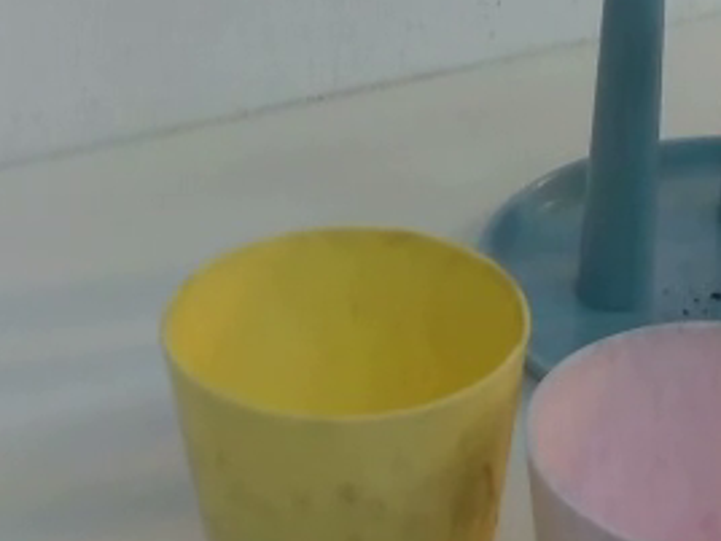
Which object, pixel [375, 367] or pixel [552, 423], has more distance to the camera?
pixel [375, 367]
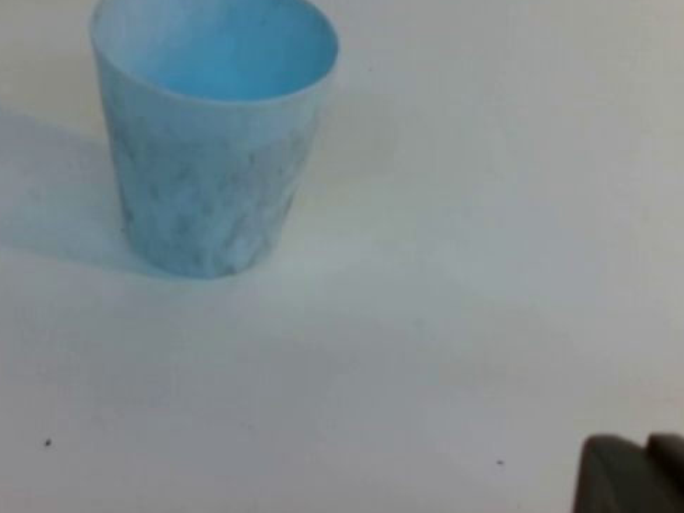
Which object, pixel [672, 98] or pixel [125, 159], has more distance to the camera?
pixel [672, 98]
